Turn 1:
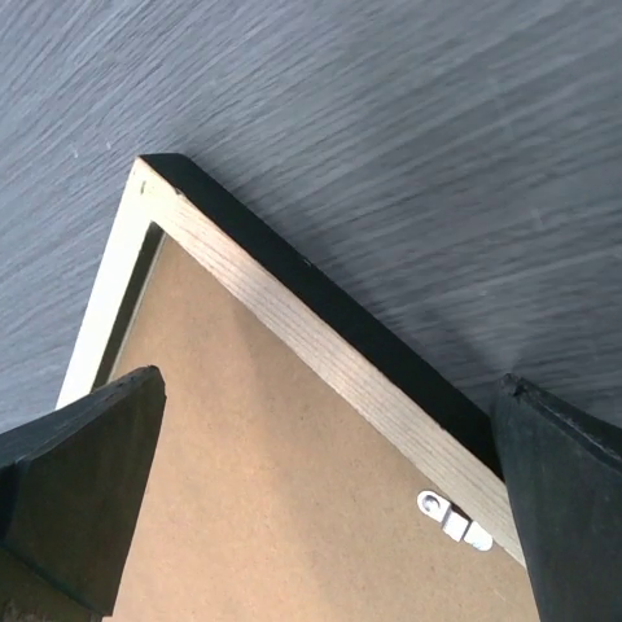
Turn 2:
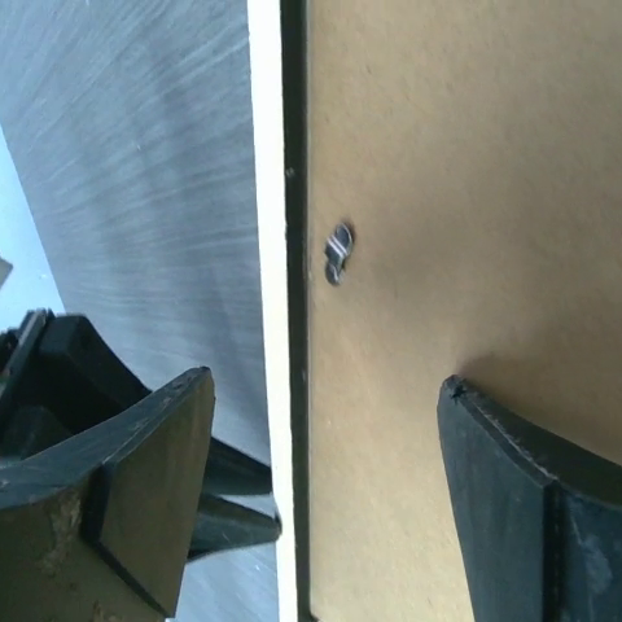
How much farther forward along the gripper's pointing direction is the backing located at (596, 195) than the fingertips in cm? 0.6 centimeters
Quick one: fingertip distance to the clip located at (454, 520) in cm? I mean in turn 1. 5.5 centimeters
